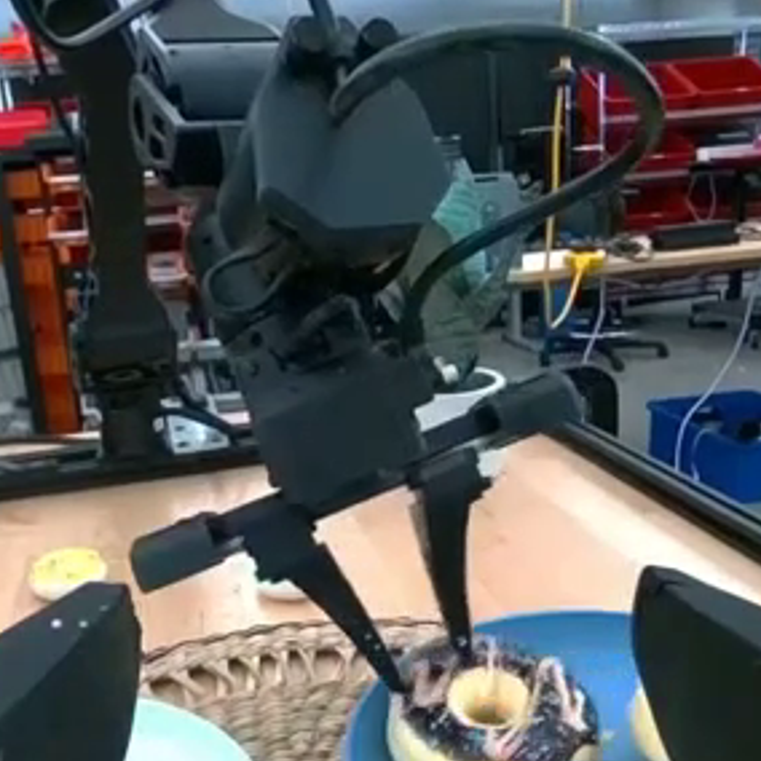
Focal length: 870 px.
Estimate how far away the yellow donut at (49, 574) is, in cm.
53.5
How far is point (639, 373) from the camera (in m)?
3.454
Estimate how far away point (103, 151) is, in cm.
59.6
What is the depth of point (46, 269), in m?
2.486
